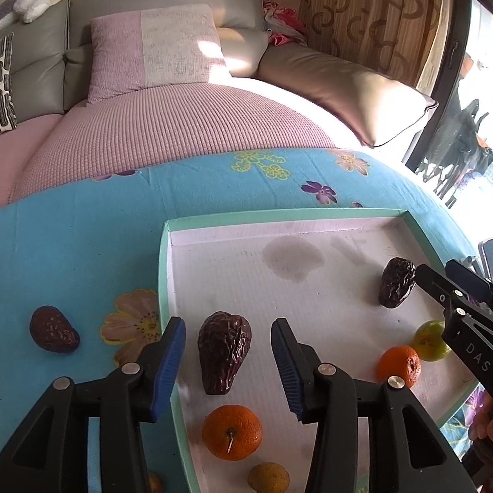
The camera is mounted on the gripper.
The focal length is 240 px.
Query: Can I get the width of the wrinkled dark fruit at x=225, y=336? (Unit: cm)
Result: 2.9 centimetres.
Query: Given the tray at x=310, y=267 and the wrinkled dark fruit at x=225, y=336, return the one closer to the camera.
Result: The wrinkled dark fruit.
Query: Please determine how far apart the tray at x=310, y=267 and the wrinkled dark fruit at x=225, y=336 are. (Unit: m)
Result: 0.112 metres.
